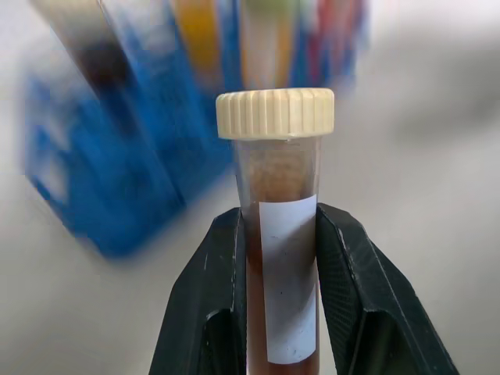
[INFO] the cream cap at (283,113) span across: 0.012 m
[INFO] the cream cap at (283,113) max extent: 0.031 m
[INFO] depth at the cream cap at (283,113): 0.075 m
